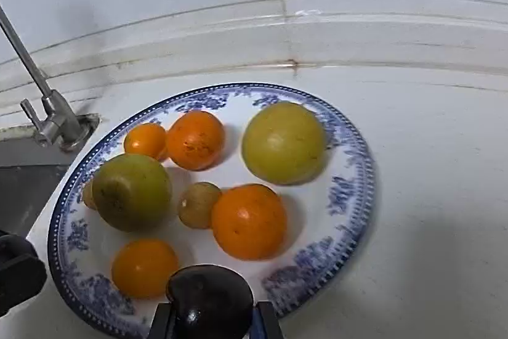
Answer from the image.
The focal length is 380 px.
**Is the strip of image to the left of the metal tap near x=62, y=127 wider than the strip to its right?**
No

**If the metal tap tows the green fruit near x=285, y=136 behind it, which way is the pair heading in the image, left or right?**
Left

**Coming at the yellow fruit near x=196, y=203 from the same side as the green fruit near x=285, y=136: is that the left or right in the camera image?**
Right

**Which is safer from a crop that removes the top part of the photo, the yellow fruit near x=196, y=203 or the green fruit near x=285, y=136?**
The yellow fruit

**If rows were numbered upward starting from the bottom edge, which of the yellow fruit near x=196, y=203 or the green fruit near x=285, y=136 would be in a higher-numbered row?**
The green fruit

